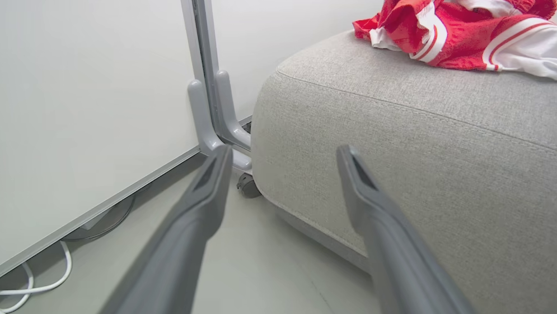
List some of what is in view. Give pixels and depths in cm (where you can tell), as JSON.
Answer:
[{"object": "seat", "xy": [438, 164], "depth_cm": 26.2}, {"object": "grey post", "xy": [203, 52], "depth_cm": 60.2}, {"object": "dark caster", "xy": [247, 185]}, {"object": "clothing", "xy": [455, 12], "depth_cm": 28.9}]

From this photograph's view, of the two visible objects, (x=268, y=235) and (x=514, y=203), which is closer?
(x=514, y=203)

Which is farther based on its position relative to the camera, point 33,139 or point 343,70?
point 33,139

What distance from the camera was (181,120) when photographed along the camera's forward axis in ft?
2.020

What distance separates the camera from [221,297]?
47.4 cm

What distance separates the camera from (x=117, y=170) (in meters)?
0.541

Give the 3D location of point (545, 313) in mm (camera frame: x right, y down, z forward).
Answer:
(258, 153, 249)

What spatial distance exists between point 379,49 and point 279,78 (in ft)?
0.483

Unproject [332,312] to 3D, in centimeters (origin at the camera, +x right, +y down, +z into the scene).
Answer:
(8.6, 24.6, 44.7)

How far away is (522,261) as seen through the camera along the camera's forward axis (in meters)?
0.242

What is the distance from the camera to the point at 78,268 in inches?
20.62

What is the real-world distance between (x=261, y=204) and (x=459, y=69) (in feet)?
1.527

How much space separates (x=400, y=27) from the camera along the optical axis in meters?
0.303

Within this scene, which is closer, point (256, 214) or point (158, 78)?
point (158, 78)

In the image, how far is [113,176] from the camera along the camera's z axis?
54.1cm

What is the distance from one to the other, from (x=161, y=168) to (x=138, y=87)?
190 millimetres

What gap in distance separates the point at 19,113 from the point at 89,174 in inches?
5.86

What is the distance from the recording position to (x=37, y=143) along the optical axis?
1.376ft
